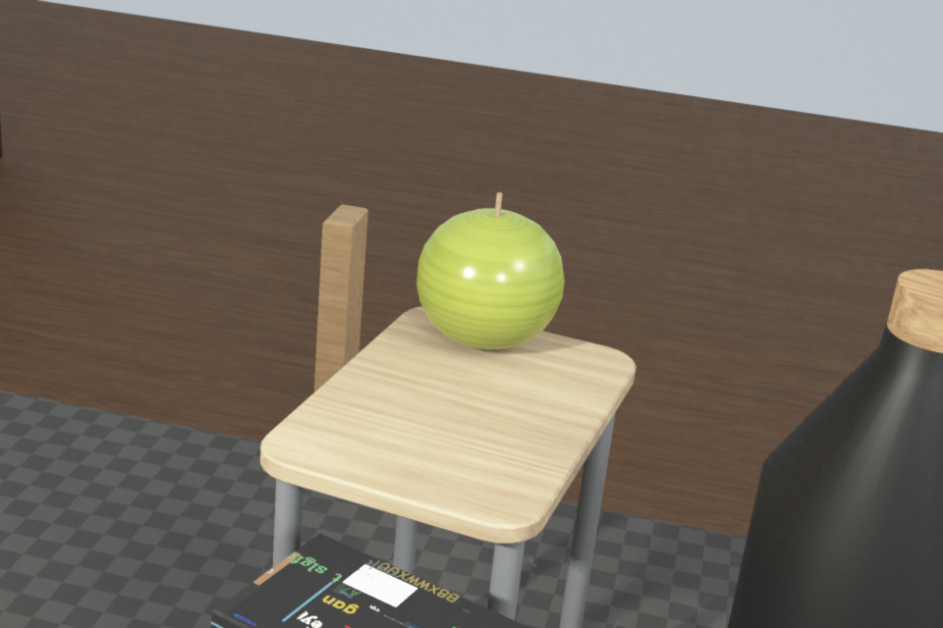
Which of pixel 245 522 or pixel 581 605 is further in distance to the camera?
pixel 245 522

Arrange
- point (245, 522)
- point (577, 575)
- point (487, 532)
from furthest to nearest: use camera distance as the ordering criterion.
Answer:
point (245, 522), point (577, 575), point (487, 532)

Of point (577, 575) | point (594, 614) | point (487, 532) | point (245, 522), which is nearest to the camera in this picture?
point (487, 532)

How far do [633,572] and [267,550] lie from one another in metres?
0.22

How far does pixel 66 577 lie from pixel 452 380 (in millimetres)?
310

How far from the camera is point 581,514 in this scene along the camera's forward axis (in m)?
0.62

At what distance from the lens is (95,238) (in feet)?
9.64

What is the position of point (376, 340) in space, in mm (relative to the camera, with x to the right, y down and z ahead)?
(-42, 12, 588)

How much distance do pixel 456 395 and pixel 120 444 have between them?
403 millimetres

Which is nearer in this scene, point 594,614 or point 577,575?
point 577,575

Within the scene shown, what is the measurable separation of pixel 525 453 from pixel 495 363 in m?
0.08

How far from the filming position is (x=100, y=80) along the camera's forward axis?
160.81 inches

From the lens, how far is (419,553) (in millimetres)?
797

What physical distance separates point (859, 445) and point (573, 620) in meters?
0.26

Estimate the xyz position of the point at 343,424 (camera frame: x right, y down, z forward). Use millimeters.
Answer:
(-50, 43, 517)

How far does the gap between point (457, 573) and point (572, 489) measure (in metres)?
1.40

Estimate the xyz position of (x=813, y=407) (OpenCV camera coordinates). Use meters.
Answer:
(0.650, 0.178, 2.518)

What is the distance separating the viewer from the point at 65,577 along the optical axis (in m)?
0.74

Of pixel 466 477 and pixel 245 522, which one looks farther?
pixel 245 522

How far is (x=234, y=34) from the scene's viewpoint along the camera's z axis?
4.79m

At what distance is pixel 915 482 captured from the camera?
41.3 centimetres

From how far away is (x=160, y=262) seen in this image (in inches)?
112.39

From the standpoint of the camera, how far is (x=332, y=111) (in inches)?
158.30
